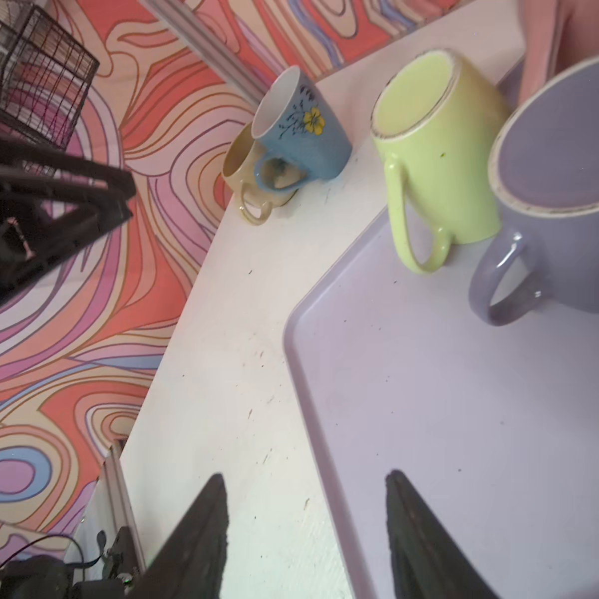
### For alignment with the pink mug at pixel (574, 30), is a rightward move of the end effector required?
yes

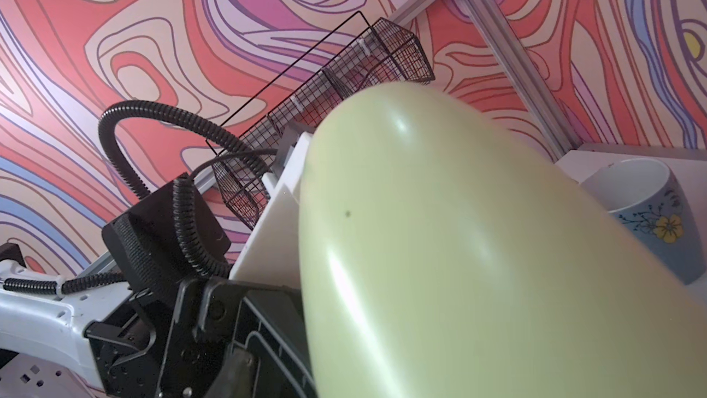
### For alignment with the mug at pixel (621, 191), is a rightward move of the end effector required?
yes

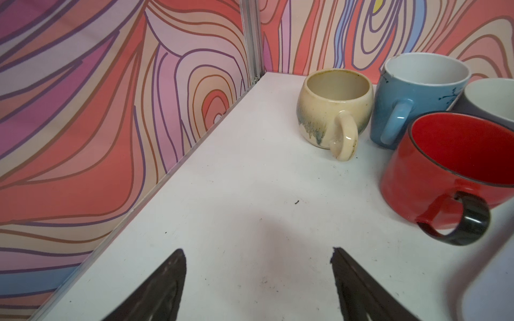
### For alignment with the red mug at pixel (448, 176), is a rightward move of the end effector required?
yes

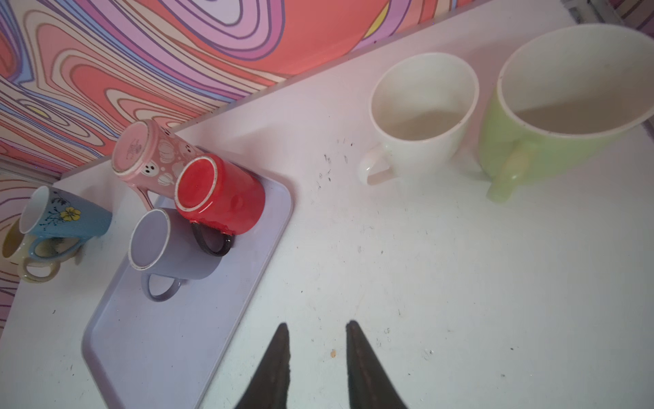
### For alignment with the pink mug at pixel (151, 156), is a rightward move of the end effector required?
no

